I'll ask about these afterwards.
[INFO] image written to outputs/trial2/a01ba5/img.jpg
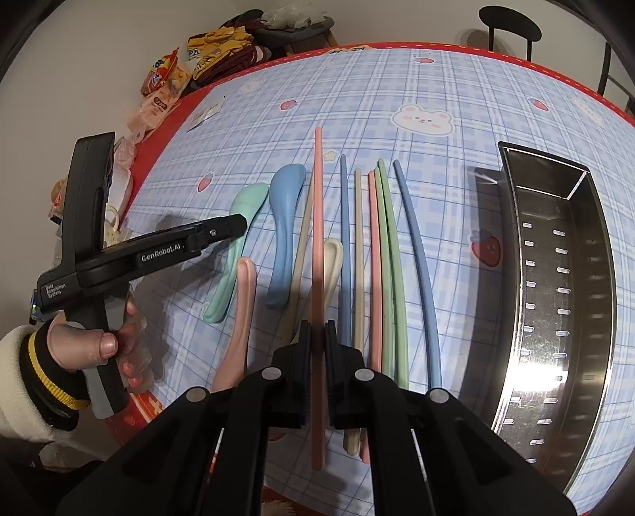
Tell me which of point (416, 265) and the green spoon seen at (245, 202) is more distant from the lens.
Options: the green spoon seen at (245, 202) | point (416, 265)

the green spoon seen at (245, 202)

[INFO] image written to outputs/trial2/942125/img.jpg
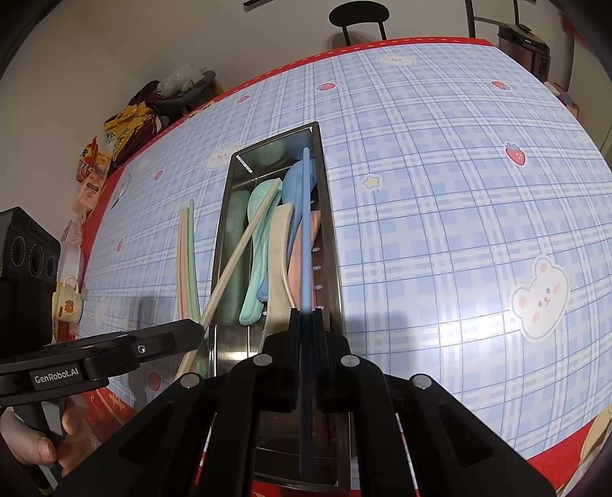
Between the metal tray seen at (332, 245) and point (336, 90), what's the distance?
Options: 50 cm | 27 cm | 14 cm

27 cm

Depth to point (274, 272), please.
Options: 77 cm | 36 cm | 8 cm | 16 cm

16 cm

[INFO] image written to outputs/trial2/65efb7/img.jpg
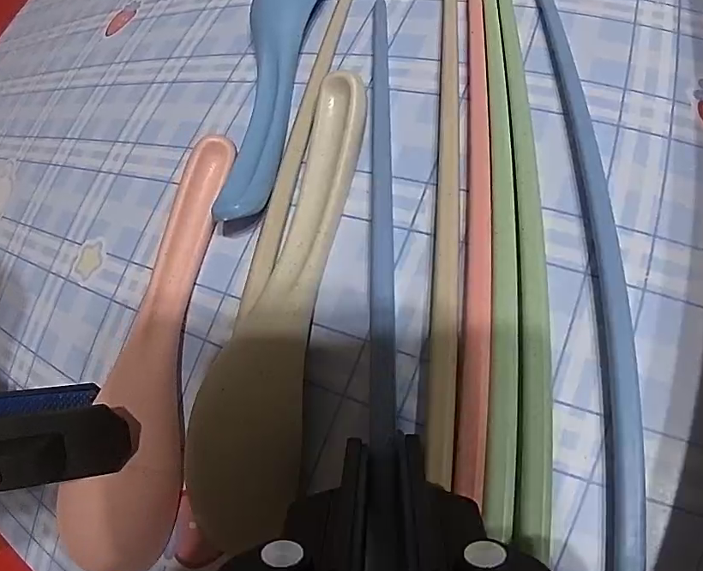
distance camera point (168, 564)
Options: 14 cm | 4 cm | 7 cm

14 cm

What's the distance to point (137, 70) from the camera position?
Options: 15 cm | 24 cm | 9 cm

24 cm

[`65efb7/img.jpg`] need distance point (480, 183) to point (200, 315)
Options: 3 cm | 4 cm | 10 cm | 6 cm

10 cm

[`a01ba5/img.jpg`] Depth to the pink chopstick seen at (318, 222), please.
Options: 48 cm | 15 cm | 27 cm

15 cm

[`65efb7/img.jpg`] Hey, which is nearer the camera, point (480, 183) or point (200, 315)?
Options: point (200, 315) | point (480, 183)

point (480, 183)

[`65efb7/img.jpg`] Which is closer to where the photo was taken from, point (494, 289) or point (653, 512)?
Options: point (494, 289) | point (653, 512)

point (653, 512)

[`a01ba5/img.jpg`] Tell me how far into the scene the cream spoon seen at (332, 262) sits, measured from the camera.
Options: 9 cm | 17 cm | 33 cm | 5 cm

17 cm

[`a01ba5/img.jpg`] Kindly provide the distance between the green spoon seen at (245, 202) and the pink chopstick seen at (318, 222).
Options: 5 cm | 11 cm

11 cm

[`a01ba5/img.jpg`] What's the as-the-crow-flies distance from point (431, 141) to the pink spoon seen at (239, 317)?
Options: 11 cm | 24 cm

24 cm

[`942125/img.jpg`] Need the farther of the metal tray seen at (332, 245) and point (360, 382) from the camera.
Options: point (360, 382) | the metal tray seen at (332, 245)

the metal tray seen at (332, 245)

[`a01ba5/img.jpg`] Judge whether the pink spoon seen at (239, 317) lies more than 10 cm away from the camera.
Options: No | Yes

Yes

